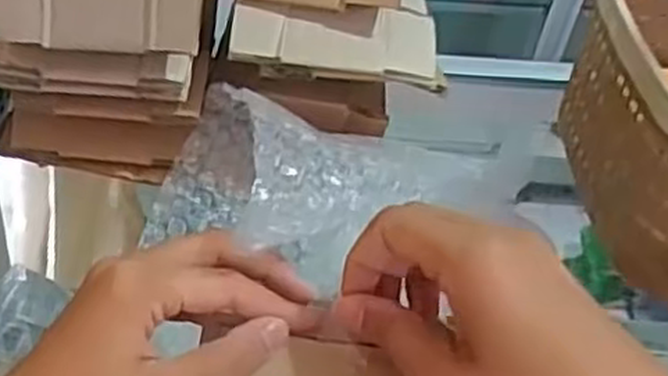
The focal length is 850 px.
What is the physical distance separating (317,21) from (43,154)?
15.9 centimetres

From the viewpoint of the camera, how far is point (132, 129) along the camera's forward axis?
0.440 meters

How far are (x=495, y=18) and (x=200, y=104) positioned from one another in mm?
1625

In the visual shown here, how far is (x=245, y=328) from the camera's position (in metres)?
0.311

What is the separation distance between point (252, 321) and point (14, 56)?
19.5cm

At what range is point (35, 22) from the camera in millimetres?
397

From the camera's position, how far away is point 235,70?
0.449m

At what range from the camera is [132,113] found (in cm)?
43.4

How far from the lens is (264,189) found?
32.5cm

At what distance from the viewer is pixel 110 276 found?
0.976 feet

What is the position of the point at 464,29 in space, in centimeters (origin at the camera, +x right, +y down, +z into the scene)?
(27.0, -34.5, 201.7)

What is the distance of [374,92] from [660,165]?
0.140 meters

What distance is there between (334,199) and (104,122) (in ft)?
0.506

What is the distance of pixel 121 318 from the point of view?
291 mm

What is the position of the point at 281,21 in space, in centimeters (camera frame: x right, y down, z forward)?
(-2.9, -8.4, 44.1)

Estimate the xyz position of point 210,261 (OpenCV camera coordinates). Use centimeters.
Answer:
(-4.8, 2.9, 32.9)

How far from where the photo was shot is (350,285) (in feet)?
1.082
